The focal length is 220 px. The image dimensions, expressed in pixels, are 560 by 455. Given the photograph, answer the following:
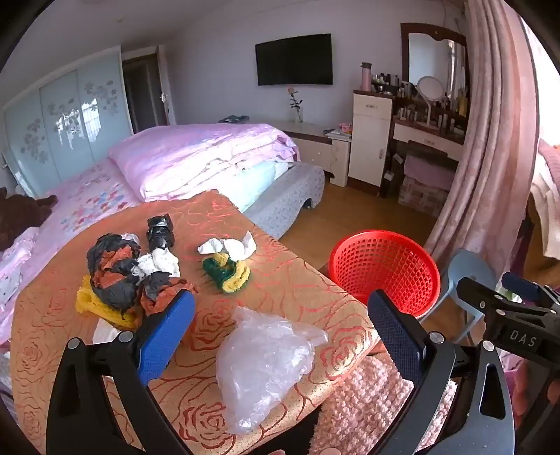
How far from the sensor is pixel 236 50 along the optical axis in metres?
1.871

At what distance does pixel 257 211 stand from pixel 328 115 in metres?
1.393

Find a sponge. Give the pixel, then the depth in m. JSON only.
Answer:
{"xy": [228, 273], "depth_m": 0.238}

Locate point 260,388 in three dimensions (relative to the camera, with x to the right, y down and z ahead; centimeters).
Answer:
(-1.4, 10.5, 11.8)

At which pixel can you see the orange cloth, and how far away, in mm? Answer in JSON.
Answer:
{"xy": [286, 280], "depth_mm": 264}

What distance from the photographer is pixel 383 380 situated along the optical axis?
19.5cm

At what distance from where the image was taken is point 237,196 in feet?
3.088

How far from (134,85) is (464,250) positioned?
174.55 inches

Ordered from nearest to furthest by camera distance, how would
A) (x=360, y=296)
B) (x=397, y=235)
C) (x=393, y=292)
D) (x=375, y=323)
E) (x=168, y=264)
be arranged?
(x=375, y=323) < (x=168, y=264) < (x=397, y=235) < (x=393, y=292) < (x=360, y=296)

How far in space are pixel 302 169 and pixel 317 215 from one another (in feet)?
1.024

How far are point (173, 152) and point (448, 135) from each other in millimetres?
1560

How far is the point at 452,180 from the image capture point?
113.9 cm

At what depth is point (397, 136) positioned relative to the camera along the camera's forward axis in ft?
3.854

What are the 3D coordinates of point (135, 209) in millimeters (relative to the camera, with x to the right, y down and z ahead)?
(-362, -60, 452)

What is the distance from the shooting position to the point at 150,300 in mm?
166

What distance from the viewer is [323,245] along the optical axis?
115.8cm

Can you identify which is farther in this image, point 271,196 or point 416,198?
point 416,198

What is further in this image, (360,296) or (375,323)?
(360,296)

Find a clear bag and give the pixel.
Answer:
(263, 364)

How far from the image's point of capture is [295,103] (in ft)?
5.631
